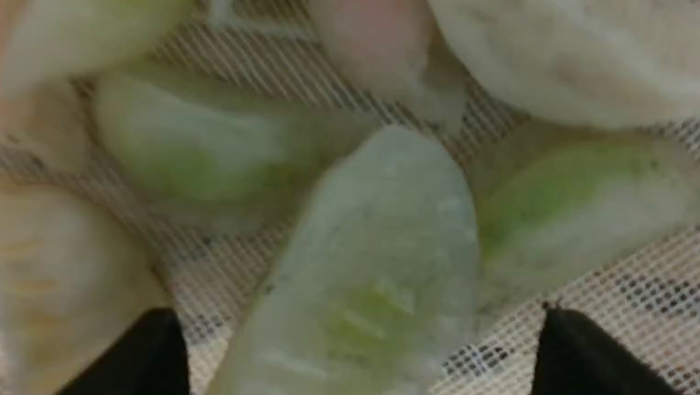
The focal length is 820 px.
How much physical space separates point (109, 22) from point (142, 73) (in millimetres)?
12

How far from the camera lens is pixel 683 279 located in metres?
0.134

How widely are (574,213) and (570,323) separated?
0.061ft

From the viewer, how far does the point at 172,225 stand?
134 mm

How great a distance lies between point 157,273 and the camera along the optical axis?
0.136 metres

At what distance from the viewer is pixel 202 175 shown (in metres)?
0.123

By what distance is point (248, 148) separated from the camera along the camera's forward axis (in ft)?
0.398

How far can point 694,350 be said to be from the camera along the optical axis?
13.4 centimetres

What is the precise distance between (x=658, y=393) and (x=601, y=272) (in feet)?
0.143

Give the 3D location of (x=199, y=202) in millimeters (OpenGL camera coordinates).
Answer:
(-23, -1, -126)

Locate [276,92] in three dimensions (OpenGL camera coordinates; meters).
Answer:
(-0.011, 0.016, -0.127)

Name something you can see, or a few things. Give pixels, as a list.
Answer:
- pale green dumpling (355, 299)

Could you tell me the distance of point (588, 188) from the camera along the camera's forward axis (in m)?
0.121

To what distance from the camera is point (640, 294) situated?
13.4 centimetres

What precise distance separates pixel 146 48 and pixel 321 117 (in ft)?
0.091
